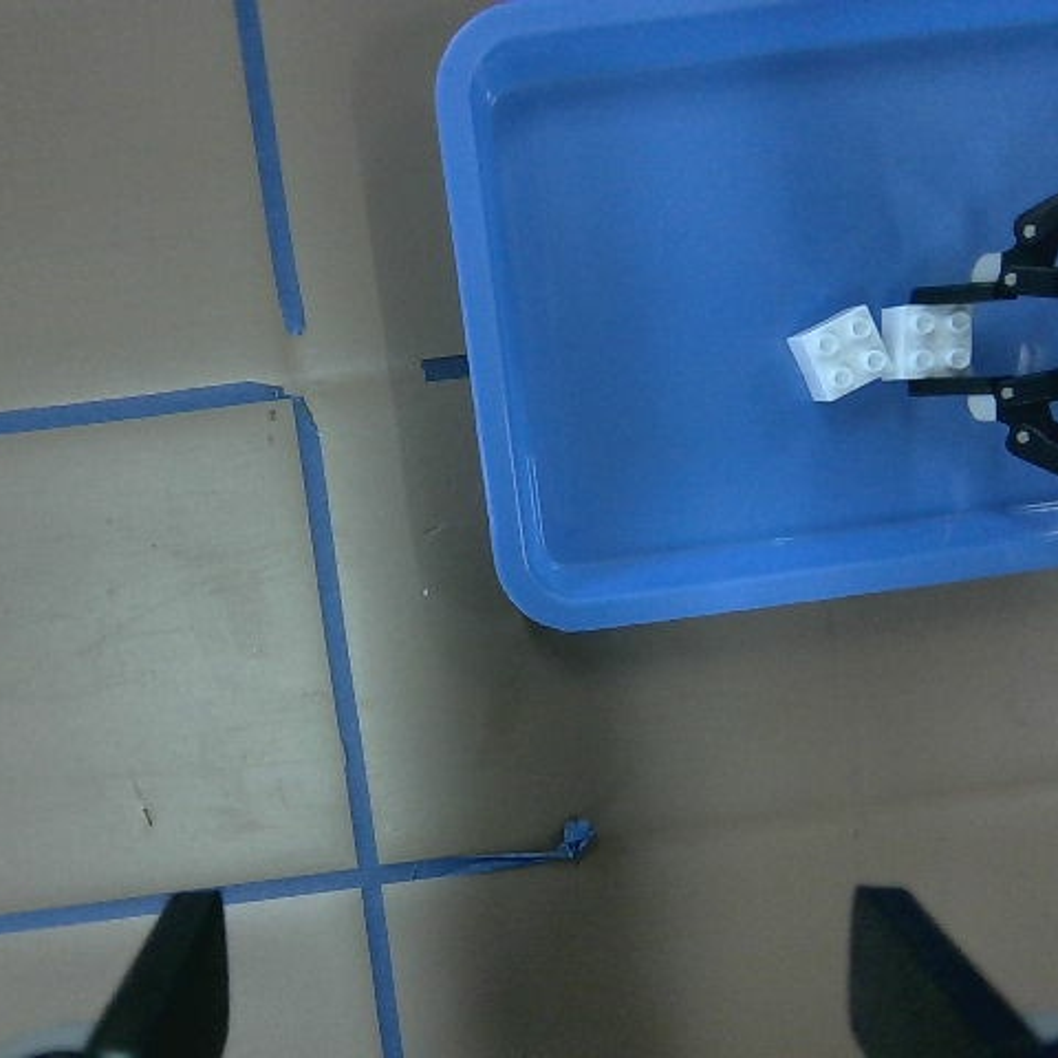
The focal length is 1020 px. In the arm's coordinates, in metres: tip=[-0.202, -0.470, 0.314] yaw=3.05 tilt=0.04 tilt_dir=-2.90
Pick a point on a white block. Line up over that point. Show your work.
White block: at (838, 353)
Where the gripper would land: (470, 586)
Offset right in the image ~ 0.163 m
Offset up in the image ~ 0.102 m
Image right, in the arm's axes = (cos(yaw), sin(yaw)) = (cos(3.05), sin(3.05)) = (-0.996, 0.091)
Image up, in the arm's axes = (-sin(yaw), cos(yaw)) = (-0.091, -0.996)
Move = offset right * image right + offset up * image up = 0.163 * (-0.996, 0.091) + 0.102 * (-0.091, -0.996) = (-0.172, -0.087) m
Goal = tip + move = (-0.202, -0.470) + (-0.172, -0.087) = (-0.374, -0.557) m
Distance to move = sqrt((-0.172)**2 + (-0.087)**2) = 0.193 m
Already lined up (within 0.02 m)? 0.193 >= 0.02, so no
